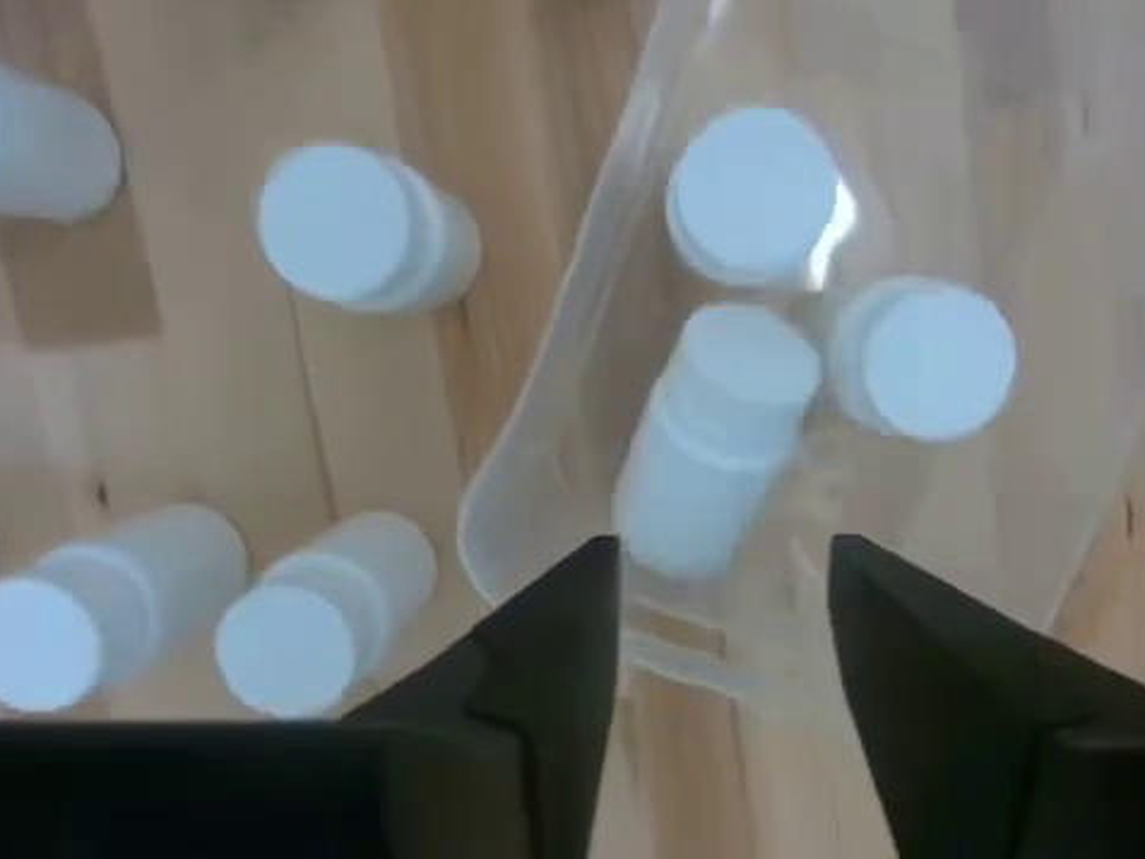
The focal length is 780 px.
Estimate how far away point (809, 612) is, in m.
0.27
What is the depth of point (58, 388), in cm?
25.3
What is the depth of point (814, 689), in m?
0.27
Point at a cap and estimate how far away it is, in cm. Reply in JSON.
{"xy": [754, 176], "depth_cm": 17.2}
